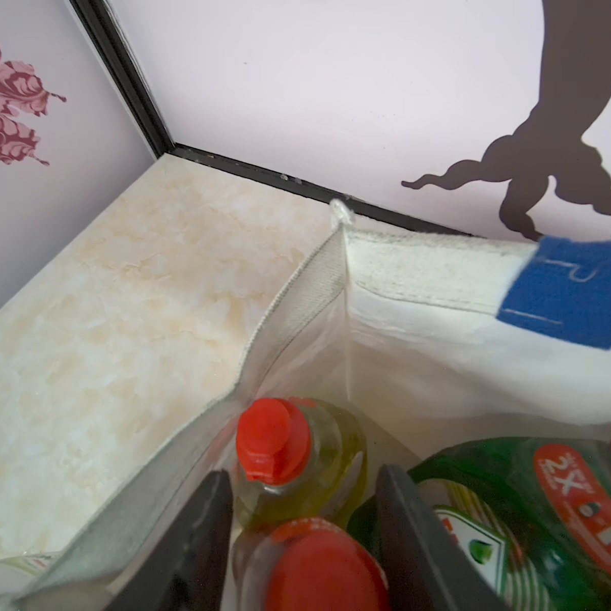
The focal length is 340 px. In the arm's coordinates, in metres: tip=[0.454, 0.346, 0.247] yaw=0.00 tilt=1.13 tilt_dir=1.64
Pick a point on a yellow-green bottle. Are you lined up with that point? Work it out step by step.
Yellow-green bottle: pixel (301, 444)
Going straight down, the gripper lands at: (349, 550)
Offset right in the image ≈ -0.006 m
Offset up in the image ≈ 0.019 m
Image right, in the arm's axes = (cos(yaw), sin(yaw)) = (cos(0.00), sin(0.00)) = (1.000, 0.000)
Image up, in the arm's axes = (-sin(yaw), cos(yaw)) = (0.000, 1.000)
Move = offset right × image right + offset up × image up = -0.006 × (1.000, 0.000) + 0.019 × (0.000, 1.000) = (-0.006, 0.019) m
Goal = tip + move = (0.454, 0.346) + (-0.006, 0.019) = (0.448, 0.365) m
Length of the move = √((-0.006)² + 0.019²) = 0.01992 m
Lined up (within 0.02 m)? 0.01992 < 0.02, so yes
